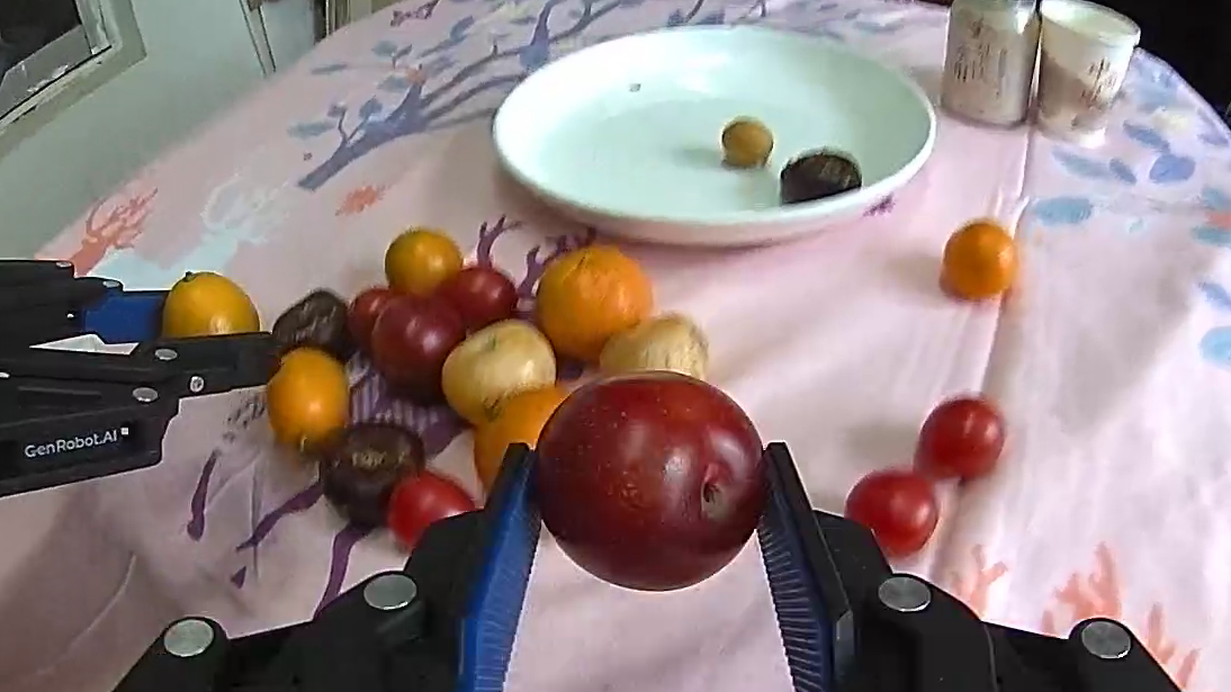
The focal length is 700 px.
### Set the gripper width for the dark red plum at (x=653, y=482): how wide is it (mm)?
37 mm

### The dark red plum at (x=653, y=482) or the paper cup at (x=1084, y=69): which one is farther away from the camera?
the paper cup

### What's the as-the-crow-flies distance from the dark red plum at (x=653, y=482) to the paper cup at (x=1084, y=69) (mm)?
420 mm

